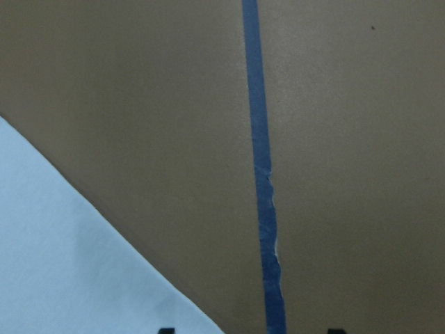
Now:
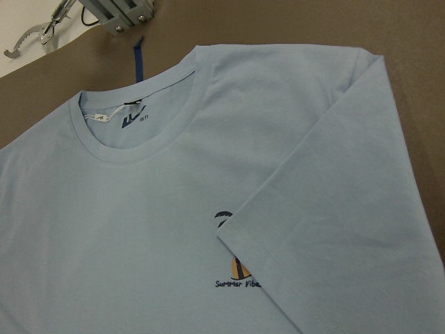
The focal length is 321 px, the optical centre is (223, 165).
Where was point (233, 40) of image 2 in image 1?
out of view
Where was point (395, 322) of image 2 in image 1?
out of view
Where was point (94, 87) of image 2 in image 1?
out of view
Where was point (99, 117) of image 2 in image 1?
out of view
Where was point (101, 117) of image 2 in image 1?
out of view
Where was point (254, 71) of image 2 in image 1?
out of view
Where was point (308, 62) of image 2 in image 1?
out of view
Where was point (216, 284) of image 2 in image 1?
out of view
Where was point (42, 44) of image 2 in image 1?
out of view
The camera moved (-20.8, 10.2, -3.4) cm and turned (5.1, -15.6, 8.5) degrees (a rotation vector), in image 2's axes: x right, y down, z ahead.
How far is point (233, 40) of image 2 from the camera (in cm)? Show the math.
Same point in image 1: out of view, so can't triangulate
Depth ≈ 33.9 cm
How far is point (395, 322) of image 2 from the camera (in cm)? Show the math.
Same point in image 1: out of view, so can't triangulate
Depth ≈ 21.4 cm
